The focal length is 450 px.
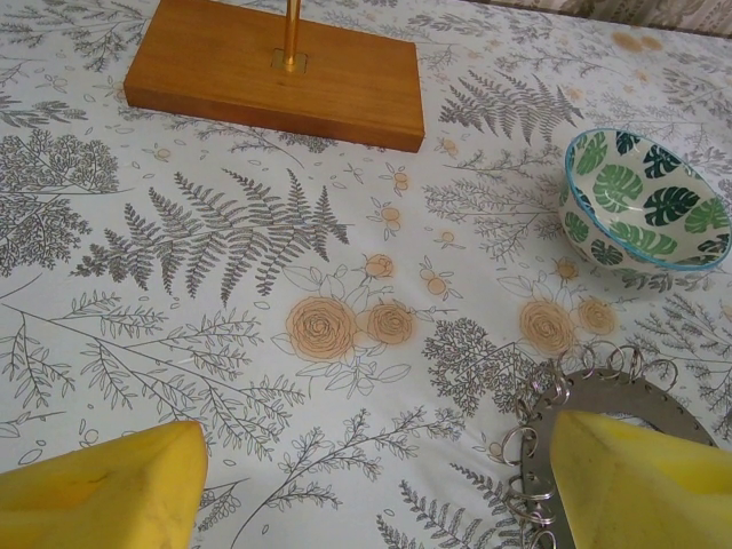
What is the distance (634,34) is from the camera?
1.790 feet

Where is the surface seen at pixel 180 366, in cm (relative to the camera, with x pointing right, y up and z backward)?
(-9.8, -4.7, -22.8)

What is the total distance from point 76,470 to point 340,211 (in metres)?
0.244

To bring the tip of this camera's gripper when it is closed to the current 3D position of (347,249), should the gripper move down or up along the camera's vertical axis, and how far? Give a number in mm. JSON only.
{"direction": "up", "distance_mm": 51}

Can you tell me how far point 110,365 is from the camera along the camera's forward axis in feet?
0.723

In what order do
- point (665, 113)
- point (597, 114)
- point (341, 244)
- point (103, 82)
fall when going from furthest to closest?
1. point (665, 113)
2. point (597, 114)
3. point (103, 82)
4. point (341, 244)

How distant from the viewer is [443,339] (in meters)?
0.269

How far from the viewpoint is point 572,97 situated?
1.446ft

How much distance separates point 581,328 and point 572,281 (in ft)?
0.120

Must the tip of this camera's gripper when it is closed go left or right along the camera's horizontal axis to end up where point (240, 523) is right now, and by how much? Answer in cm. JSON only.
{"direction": "left", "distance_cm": 6.0}

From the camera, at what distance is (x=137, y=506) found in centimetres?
6.9

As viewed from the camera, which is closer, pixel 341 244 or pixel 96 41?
pixel 341 244

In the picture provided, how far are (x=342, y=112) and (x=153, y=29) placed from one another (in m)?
0.155

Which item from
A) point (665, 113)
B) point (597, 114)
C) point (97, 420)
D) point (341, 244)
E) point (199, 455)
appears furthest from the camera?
point (665, 113)

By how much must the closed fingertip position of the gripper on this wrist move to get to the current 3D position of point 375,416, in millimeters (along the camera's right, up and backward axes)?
(1, -41, -143)

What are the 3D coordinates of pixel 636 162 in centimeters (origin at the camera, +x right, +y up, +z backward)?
(20.4, 8.6, -33.7)

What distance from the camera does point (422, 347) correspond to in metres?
0.264

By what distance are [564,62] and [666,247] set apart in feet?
0.842

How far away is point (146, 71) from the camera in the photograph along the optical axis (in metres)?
0.306

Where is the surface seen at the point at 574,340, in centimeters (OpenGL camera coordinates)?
(13.4, -4.3, -29.0)

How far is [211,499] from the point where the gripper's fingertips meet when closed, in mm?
147

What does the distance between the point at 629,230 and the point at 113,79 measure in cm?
40.1

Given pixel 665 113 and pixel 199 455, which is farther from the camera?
pixel 665 113

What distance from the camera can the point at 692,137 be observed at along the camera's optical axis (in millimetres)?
452

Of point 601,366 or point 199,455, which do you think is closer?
point 199,455

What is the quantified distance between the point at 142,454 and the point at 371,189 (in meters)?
0.263

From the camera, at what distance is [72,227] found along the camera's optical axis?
254 millimetres
